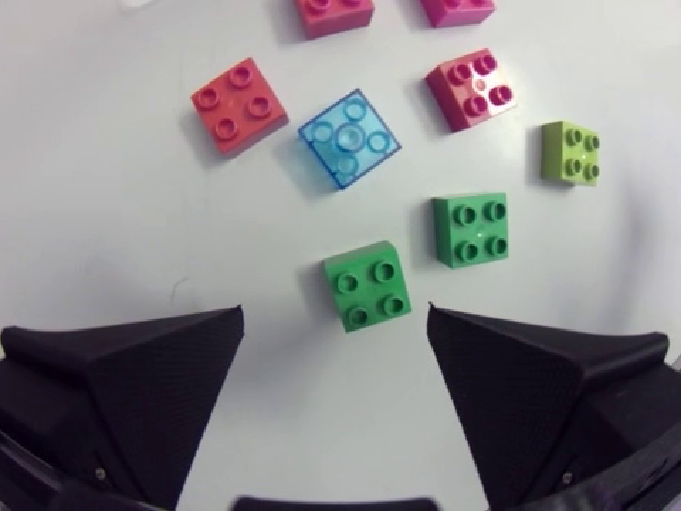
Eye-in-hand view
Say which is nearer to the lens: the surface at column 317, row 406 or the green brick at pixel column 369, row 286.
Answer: the green brick at pixel column 369, row 286
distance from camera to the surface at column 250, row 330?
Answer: 16.0 centimetres
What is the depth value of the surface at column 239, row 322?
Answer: 10.9 centimetres
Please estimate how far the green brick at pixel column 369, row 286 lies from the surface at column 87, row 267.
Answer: 16.1 centimetres
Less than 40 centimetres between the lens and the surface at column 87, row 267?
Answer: yes
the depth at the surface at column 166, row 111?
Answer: 13.2 centimetres
